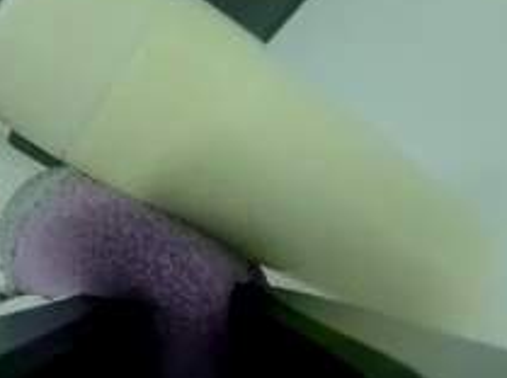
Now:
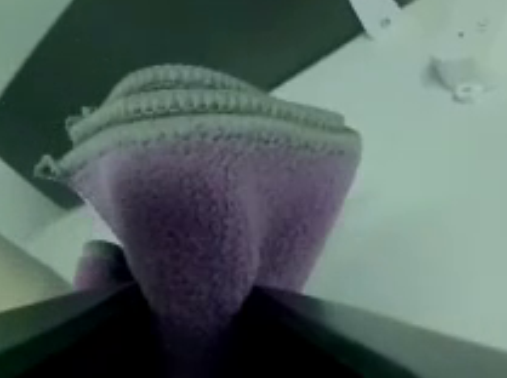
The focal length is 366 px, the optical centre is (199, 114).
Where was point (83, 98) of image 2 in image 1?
hidden
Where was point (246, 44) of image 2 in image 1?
out of view
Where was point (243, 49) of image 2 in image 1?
out of view
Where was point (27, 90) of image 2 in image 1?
hidden
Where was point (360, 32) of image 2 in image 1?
out of view
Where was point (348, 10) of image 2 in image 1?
out of view
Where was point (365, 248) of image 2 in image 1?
[444, 49]
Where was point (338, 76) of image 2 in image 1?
out of view
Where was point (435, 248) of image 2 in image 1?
out of view
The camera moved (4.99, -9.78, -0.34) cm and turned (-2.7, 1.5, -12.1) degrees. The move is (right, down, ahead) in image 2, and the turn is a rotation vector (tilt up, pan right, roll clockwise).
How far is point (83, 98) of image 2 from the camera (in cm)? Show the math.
In image 1: hidden, so can't triangulate
Estimated depth ≈ 51.8 cm
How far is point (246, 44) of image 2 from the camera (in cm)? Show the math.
In image 1: out of view, so can't triangulate
Estimated depth ≈ 42.0 cm
